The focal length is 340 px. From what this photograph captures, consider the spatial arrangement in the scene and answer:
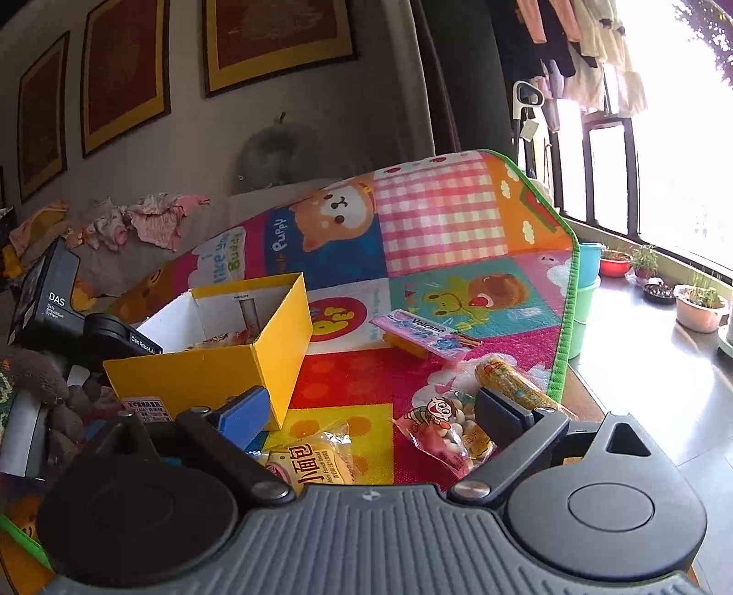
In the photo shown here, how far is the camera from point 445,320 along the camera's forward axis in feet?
1.319

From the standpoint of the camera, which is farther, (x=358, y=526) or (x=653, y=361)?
(x=653, y=361)

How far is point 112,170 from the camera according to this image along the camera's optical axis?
1325 mm

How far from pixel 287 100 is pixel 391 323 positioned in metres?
1.271

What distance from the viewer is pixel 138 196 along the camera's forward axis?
4.433 ft

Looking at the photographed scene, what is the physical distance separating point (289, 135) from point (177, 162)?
0.575m

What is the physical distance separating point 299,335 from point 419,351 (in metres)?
0.124

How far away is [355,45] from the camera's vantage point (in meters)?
1.105

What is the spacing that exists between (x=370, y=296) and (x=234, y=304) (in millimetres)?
192

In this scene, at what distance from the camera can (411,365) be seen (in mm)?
321

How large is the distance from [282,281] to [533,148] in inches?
144.44

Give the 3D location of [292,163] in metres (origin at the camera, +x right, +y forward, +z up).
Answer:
(-0.307, 1.217, 0.564)

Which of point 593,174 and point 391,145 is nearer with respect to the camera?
point 391,145

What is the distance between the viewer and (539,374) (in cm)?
27.1

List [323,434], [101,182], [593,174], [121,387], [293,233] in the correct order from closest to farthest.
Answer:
[323,434] → [121,387] → [293,233] → [101,182] → [593,174]

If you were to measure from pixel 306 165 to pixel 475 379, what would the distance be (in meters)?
1.173

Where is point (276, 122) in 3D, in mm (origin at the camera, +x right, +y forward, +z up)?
(-396, 1232, 776)

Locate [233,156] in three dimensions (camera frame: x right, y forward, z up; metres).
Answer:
(-0.588, 1.278, 0.653)

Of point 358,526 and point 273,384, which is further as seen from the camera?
point 273,384

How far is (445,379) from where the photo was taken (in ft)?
0.952

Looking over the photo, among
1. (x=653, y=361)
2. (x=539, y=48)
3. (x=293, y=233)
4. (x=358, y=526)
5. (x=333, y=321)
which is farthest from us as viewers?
(x=539, y=48)

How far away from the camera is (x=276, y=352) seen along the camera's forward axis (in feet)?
0.878

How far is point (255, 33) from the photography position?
1077mm
